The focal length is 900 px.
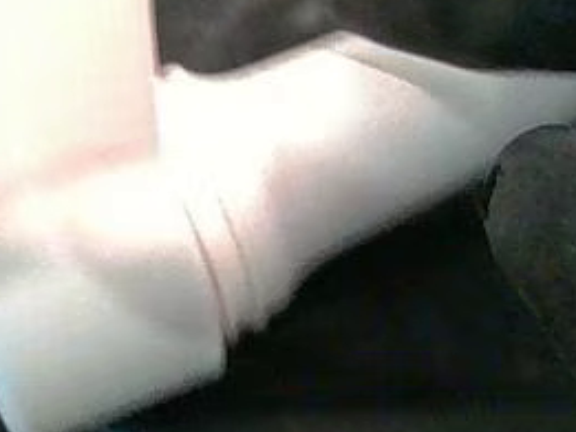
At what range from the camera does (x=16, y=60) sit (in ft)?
0.328

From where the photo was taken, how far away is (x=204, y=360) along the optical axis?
5.74 inches

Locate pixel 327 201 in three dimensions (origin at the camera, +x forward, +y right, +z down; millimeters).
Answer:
(152, 6, -3)

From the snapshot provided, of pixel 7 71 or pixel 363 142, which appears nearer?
pixel 7 71

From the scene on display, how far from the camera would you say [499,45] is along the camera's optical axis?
0.426 feet

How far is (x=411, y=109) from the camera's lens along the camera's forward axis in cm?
15.4

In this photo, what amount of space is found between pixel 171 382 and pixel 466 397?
0.050 metres

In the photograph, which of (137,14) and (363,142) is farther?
(363,142)

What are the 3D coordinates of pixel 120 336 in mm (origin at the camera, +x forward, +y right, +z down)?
(135, -25, 18)

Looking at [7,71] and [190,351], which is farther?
[190,351]

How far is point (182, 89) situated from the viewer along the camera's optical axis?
15.2 centimetres

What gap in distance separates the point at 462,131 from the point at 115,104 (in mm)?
66

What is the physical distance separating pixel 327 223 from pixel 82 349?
45 mm

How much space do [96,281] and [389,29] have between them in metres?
0.059

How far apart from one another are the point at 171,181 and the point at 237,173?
12 mm

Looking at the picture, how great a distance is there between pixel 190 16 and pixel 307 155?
0.068m

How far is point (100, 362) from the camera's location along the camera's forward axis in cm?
13.7

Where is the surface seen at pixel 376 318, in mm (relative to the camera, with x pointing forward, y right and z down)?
(167, 15, 18)

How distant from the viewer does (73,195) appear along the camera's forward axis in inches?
4.79

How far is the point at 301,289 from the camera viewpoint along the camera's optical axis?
0.554ft

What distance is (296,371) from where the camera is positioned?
6.32 inches
